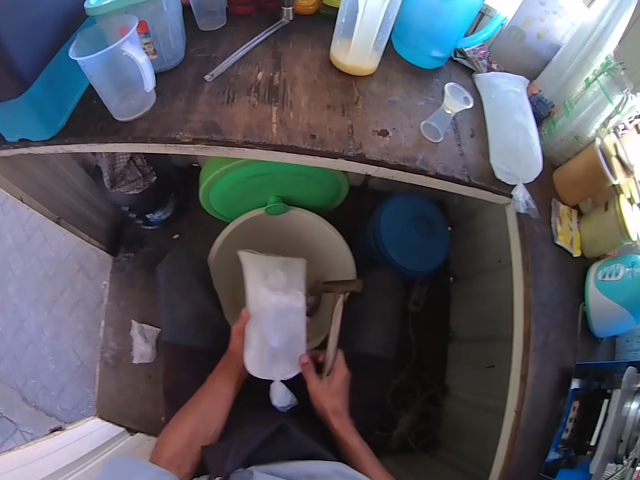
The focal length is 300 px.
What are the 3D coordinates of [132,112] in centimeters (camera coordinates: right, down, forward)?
(-25.8, -18.3, 33.0)

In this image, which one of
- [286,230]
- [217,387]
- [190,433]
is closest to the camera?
[190,433]

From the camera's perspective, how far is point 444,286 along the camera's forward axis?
124.7 centimetres

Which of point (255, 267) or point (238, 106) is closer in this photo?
point (238, 106)

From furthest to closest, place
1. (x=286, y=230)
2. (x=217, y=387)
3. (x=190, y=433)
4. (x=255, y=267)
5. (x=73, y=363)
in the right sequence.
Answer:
(x=73, y=363)
(x=286, y=230)
(x=255, y=267)
(x=217, y=387)
(x=190, y=433)

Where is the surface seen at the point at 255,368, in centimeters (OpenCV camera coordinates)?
(-9.7, 20.2, 42.9)

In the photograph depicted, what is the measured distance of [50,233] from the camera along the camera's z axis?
41.79 inches

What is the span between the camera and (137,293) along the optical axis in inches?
39.56

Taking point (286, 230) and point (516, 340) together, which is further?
point (286, 230)

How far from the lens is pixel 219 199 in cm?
65.7

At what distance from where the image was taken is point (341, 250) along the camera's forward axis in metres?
0.70

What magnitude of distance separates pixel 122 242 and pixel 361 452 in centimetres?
115.6

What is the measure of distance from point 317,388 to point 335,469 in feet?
0.44

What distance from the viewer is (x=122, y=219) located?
100.5 cm

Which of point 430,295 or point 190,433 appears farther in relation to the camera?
point 430,295

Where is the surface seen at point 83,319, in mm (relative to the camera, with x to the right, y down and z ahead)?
(-1098, 385, 1034)

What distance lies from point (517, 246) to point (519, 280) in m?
0.06

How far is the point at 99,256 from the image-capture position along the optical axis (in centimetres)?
112.6

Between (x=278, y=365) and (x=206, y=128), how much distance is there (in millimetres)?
364

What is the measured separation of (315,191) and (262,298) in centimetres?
30.8

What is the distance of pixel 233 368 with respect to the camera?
44.8cm

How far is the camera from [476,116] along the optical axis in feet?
1.48

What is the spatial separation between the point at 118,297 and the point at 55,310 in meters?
0.48
